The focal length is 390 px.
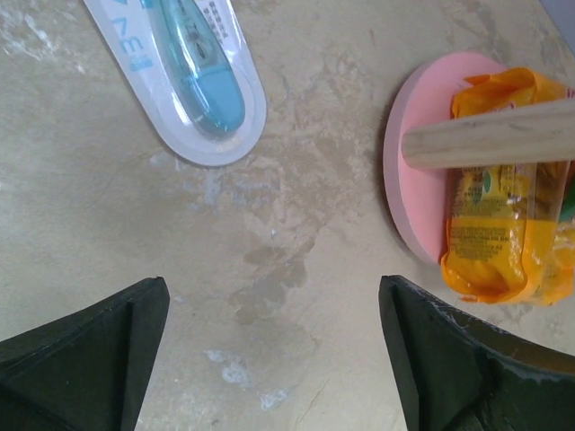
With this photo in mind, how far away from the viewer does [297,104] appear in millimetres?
254

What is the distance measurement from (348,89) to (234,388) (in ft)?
0.704

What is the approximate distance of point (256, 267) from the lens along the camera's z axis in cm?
24.4

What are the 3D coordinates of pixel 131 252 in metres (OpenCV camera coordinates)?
(-0.083, 0.020, 0.206)

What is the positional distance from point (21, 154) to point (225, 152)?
0.328 feet

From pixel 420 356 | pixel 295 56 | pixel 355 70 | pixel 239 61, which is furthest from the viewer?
pixel 355 70

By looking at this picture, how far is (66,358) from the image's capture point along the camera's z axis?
81mm

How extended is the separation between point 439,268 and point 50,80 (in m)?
0.306

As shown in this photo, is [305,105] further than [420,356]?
Yes

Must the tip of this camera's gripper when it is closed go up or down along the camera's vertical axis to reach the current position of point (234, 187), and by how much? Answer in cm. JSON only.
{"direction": "up", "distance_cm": 4.3}

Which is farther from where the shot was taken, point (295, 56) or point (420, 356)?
point (295, 56)

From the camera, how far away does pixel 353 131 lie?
10.97 inches

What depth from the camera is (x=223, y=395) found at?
9.26 inches

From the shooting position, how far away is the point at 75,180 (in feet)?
0.630

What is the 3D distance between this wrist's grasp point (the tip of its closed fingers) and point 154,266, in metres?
0.093

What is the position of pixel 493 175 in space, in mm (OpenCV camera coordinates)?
(135, -26, 249)

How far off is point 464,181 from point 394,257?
3.07 inches

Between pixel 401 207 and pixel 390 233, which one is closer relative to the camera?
pixel 401 207

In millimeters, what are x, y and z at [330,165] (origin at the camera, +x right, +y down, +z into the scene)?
(30, -35, 269)

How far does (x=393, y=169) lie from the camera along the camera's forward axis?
0.268 meters

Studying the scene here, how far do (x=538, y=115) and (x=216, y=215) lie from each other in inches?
7.06

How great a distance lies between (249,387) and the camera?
24.4 centimetres

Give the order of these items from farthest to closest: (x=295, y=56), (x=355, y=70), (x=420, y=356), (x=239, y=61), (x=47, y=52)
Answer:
(x=355, y=70)
(x=295, y=56)
(x=239, y=61)
(x=47, y=52)
(x=420, y=356)

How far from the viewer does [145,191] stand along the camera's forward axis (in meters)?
0.208

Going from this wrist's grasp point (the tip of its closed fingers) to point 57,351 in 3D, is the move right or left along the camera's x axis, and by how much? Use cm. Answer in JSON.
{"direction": "left", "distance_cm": 4.2}

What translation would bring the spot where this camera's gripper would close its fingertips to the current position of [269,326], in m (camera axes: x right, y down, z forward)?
(-0.007, 0.045, 0.101)

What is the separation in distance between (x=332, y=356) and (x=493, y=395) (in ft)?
0.731
